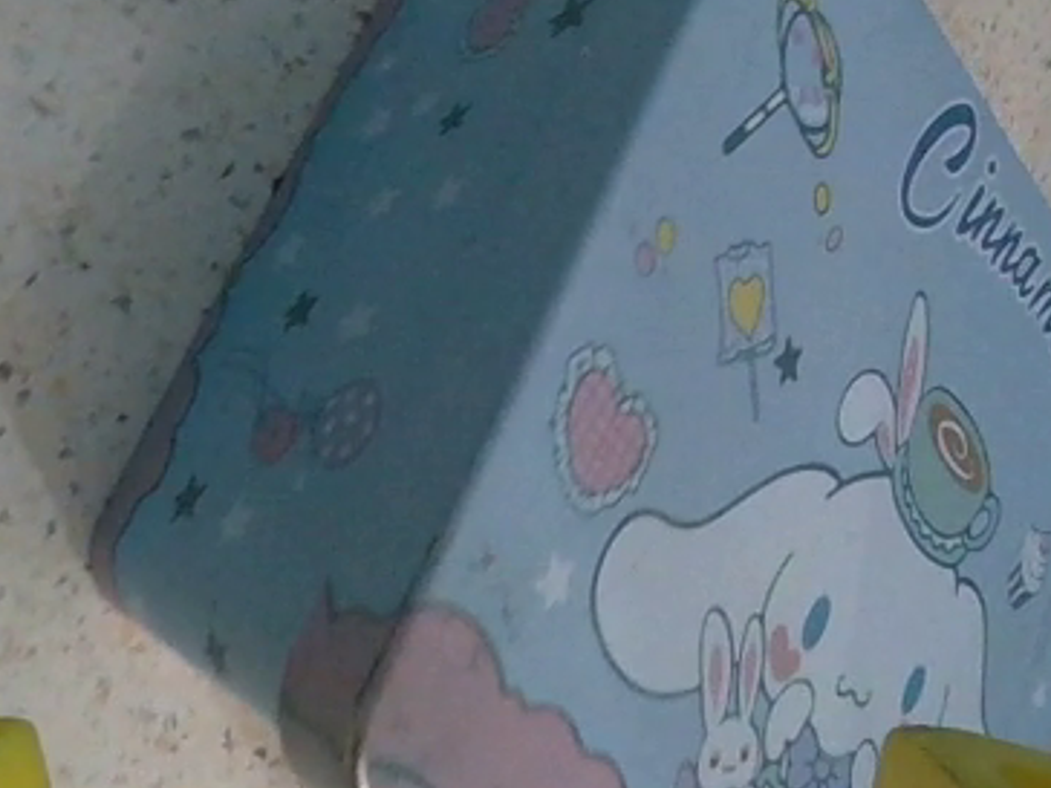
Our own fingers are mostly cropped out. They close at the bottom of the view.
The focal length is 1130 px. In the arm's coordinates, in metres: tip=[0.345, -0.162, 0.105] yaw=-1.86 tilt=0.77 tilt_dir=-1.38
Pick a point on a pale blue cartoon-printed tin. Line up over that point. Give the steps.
Pale blue cartoon-printed tin: pixel (656, 425)
Going straight down, the gripper lands at: (41, 530)
Error right in the picture ≈ 0.046 m
Error up in the picture ≈ 0.022 m
Picture right, in the arm's axes = (cos(yaw), sin(yaw)) = (cos(-1.86), sin(-1.86)) = (-0.285, -0.958)
Picture up, in the arm's axes = (-sin(yaw), cos(yaw)) = (0.958, -0.285)
Move = error right * picture right + error up * picture up = 0.046 * (-0.285, -0.958) + 0.022 * (0.958, -0.285) = (0.008, -0.050) m
New position = tip + move = (0.345, -0.162) + (0.008, -0.050) = (0.353, -0.212) m
Distance to move = sqrt(0.008^2 + (-0.050)^2) = 0.051 m
Lined up to begin with (within 0.02 m)? 0.051 >= 0.02, so no
